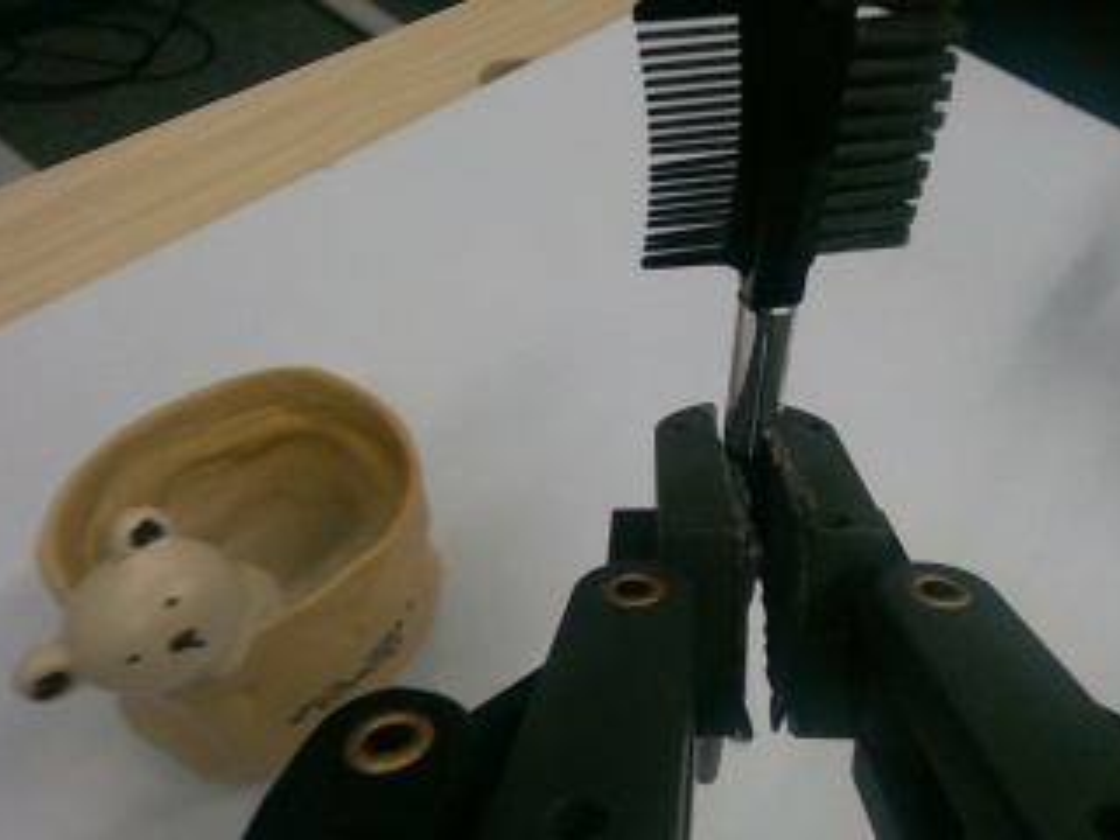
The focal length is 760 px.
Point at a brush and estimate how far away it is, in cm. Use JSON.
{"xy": [799, 85], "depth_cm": 7.4}
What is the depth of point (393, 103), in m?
0.420
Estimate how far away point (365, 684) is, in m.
0.200
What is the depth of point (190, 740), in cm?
17.9
